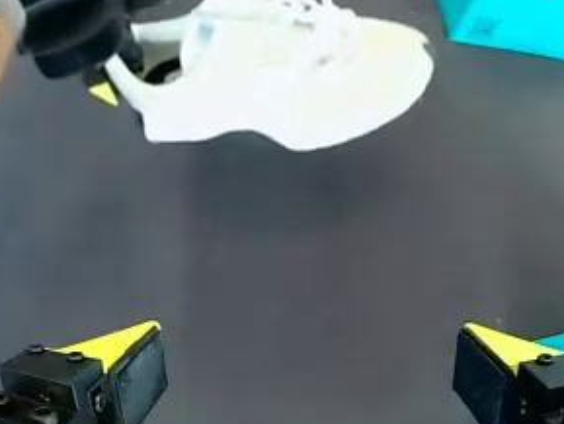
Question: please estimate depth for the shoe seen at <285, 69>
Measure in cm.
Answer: Depth: 30.4 centimetres.

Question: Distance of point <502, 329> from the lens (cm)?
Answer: 38.8 centimetres or so.

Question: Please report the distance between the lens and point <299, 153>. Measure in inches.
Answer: The camera is 17.5 inches from point <299, 153>.

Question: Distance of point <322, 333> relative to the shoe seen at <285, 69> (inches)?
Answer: Roughly 9.6 inches in a straight line.

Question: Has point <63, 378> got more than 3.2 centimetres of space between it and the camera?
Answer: yep

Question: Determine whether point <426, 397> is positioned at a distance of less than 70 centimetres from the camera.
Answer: yep

